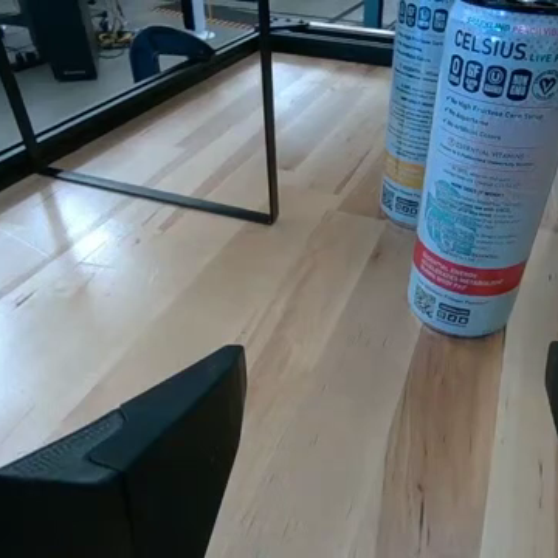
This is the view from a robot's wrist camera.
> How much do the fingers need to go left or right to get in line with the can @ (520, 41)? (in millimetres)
Something like 48 millimetres to the right.
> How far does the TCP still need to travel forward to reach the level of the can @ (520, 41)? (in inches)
Still 3.7 inches.
